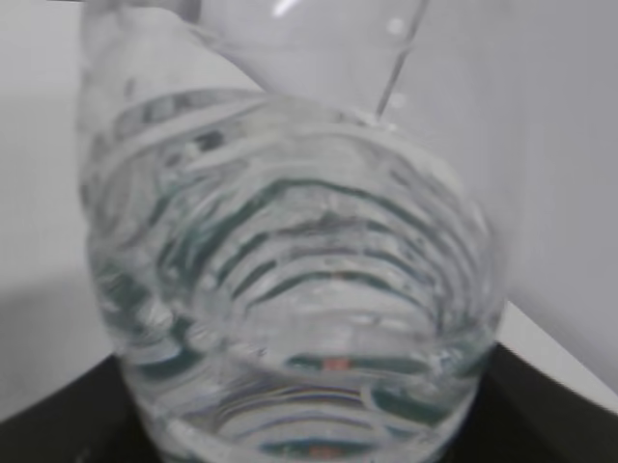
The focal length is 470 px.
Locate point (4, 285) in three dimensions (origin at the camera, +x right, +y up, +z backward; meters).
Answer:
(-0.171, -0.040, -0.267)

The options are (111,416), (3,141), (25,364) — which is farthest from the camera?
(3,141)

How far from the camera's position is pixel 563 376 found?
327mm

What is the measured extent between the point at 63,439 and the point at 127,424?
0.01 meters

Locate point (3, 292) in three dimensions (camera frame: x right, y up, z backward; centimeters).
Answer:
(-16.9, -4.3, -26.3)

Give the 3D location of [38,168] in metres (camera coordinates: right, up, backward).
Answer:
(-0.196, 0.033, -0.343)

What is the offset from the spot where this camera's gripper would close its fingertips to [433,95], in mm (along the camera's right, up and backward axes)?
(90, 113, -227)

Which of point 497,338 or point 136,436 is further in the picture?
point 497,338

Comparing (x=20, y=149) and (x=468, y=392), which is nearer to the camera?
(x=468, y=392)

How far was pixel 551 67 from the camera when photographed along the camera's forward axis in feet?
1.06

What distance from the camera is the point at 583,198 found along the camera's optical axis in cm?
32.8

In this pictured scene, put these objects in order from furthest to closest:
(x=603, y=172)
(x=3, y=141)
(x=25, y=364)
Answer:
1. (x=3, y=141)
2. (x=603, y=172)
3. (x=25, y=364)

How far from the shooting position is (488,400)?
0.239ft

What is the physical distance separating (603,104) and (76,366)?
344 mm

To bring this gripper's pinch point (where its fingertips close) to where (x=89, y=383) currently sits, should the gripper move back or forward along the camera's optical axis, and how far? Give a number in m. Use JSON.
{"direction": "back", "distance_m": 0.044}

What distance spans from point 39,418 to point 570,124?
345 mm

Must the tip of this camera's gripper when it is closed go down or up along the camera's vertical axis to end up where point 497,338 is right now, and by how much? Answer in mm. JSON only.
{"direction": "down", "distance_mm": 63}

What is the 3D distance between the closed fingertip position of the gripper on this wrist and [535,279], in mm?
296

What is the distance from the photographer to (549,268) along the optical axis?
35.3cm

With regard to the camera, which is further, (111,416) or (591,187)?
(591,187)

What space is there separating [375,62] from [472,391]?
31.6cm

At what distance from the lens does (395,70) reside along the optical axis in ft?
1.17

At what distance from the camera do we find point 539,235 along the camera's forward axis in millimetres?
356

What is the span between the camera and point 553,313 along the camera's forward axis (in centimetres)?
35.5

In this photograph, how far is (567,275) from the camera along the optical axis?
345 mm

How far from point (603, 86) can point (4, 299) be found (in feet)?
1.23

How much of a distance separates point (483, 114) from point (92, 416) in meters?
0.32
